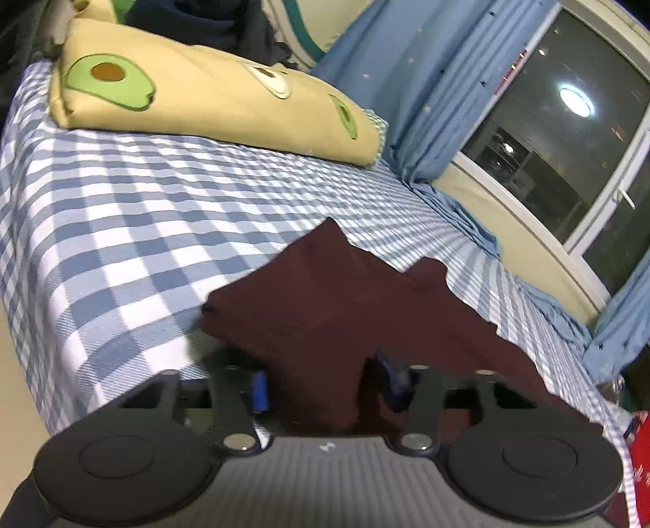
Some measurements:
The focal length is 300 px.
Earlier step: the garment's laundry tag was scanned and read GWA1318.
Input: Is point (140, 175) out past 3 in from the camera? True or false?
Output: True
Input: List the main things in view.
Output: Bed, checkered sheet, pillow, maroon garment, blue curtains, window, gripper
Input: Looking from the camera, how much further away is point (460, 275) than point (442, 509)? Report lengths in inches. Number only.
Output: 21.6
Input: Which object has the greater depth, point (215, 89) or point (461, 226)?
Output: point (461, 226)
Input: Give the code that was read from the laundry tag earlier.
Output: GWA1318
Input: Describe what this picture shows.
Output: A gripper is over a dark maroon garment on a bed with a blue and white checkered sheet, with a long yellow pillow behind it and a curtained window to the right.
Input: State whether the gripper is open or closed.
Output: The gripper is open.
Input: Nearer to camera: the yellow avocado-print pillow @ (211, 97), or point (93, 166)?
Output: point (93, 166)
